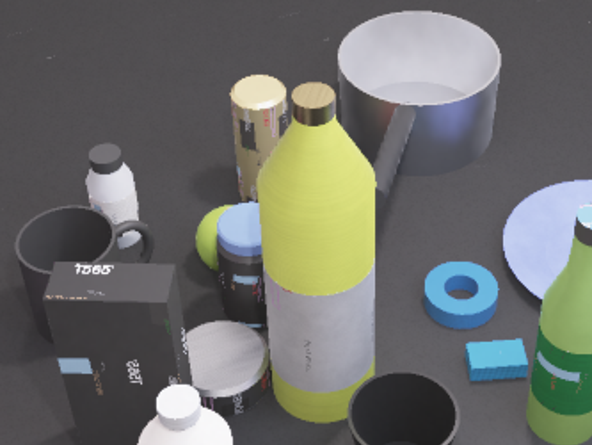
need distance the block at column 496, row 360 to the jar at column 242, row 266
Answer in m. No need to be exact. Just the number.
Answer:
0.23
What's the range from the camera to the block at column 496, row 360? Answer in m. No need to be exact. Just the number.
Answer:
1.02
What is the distance between the camera and the pot at column 418, row 73? Answer in m. No need to be exact. Just the number.
Answer:
1.33
